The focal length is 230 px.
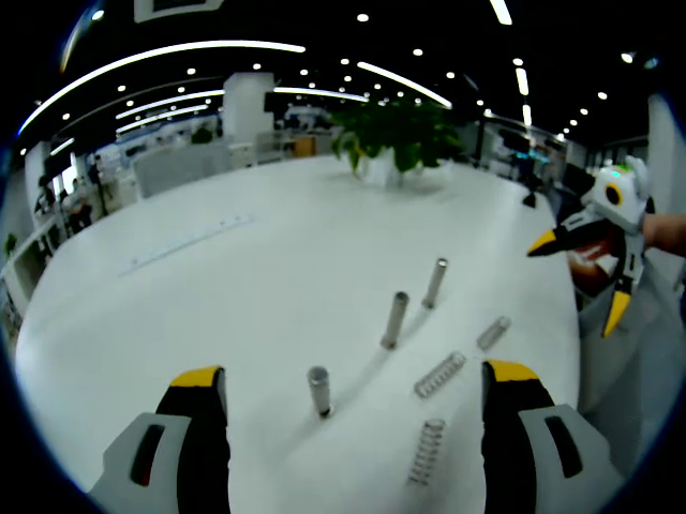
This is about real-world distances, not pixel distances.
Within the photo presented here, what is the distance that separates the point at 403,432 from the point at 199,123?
5870mm

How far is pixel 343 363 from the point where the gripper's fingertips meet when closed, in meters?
0.067

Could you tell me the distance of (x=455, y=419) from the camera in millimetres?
130

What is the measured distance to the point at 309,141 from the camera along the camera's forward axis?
3428 mm

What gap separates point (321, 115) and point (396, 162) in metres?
5.673

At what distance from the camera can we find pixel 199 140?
82.08 inches

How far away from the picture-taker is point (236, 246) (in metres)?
0.322

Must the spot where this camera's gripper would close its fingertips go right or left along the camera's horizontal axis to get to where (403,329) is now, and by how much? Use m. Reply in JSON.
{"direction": "right", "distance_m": 0.049}

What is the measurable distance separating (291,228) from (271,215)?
0.079 meters

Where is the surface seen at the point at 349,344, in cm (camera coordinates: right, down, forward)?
(0.0, 7.3, 19.4)

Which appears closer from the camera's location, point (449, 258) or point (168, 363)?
point (168, 363)

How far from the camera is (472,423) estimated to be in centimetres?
12.5

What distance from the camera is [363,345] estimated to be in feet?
0.636

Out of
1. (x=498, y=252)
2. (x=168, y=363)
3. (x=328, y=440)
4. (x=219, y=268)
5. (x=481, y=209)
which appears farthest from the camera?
(x=481, y=209)

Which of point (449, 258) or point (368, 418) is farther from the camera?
point (449, 258)

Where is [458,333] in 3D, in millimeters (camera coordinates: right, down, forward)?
(110, 72, 205)

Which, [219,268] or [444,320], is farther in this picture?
[219,268]

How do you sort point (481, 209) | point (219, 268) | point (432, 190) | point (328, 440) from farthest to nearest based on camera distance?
point (432, 190), point (481, 209), point (219, 268), point (328, 440)

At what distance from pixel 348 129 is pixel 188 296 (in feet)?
2.015

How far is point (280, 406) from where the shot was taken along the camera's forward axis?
0.456 ft

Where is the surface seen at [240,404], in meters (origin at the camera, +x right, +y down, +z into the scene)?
(-0.083, 0.108, 0.134)

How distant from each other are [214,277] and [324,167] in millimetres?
735

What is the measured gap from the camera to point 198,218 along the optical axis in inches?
16.27

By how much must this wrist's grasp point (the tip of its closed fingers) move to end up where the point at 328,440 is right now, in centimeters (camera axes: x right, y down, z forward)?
(-1.8, 6.3, 0.5)

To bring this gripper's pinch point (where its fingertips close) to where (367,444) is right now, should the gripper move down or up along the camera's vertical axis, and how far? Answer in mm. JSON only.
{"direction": "down", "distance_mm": 66}

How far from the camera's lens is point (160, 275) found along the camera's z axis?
0.248 m

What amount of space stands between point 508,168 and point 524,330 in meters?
5.046
